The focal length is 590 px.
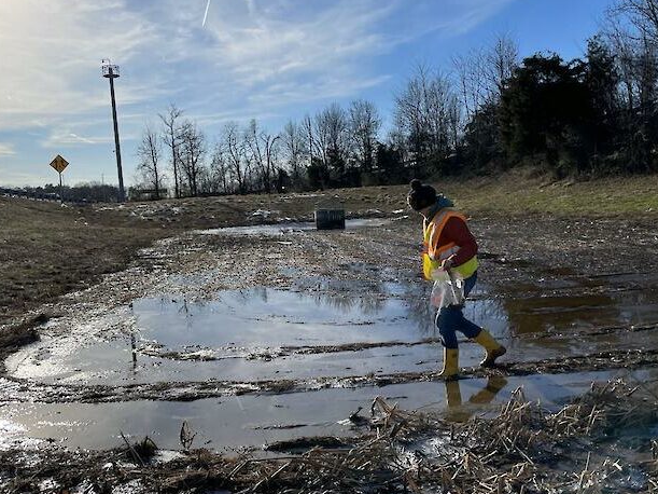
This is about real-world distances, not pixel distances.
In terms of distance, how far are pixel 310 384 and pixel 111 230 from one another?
959 inches

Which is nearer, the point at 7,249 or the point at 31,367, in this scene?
the point at 31,367

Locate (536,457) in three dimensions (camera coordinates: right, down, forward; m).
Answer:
(1.37, 1.39, 3.99)

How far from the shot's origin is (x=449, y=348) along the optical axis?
19.2 feet

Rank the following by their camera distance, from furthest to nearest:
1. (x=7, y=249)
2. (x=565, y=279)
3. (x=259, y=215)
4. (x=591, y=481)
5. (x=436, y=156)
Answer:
(x=436, y=156), (x=259, y=215), (x=7, y=249), (x=565, y=279), (x=591, y=481)

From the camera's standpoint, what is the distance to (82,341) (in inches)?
307

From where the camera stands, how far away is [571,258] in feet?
43.4

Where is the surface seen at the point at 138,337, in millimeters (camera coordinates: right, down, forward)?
(-2607, 1229, 8005)

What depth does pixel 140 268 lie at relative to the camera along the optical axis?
15245mm

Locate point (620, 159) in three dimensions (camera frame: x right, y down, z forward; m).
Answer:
(14.38, -4.34, 29.93)

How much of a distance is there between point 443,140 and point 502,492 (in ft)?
191

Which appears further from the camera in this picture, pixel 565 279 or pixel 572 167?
pixel 572 167

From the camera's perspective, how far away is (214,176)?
7436cm

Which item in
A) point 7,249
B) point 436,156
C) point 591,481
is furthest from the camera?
point 436,156

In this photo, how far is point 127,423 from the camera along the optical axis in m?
5.06

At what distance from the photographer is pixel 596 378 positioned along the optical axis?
18.6ft

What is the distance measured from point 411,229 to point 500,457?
2083 cm

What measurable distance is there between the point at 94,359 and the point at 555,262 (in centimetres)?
964

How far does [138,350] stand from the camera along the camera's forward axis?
7365 mm

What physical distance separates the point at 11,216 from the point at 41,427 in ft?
95.2

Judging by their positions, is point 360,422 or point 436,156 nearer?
point 360,422

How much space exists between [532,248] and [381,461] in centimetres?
1245

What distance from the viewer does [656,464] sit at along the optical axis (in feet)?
12.1
